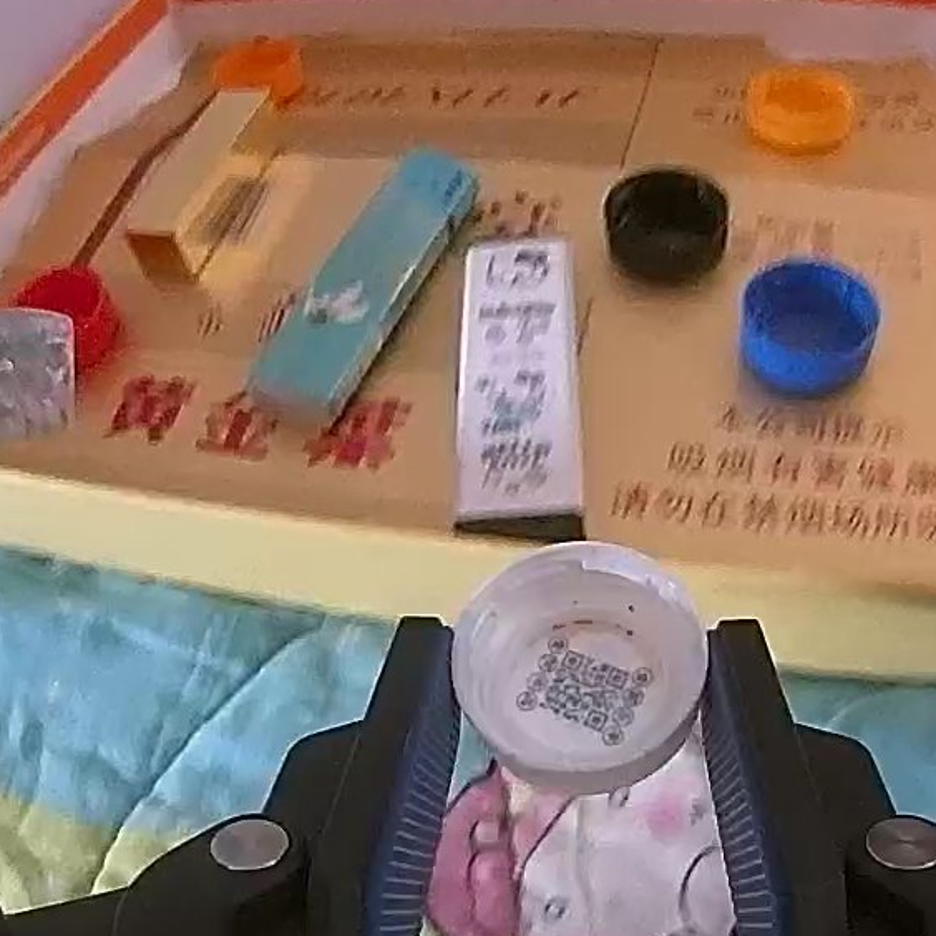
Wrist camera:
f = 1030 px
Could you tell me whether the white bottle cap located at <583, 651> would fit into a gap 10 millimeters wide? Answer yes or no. no
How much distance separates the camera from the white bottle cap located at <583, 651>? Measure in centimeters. 11.9 centimeters
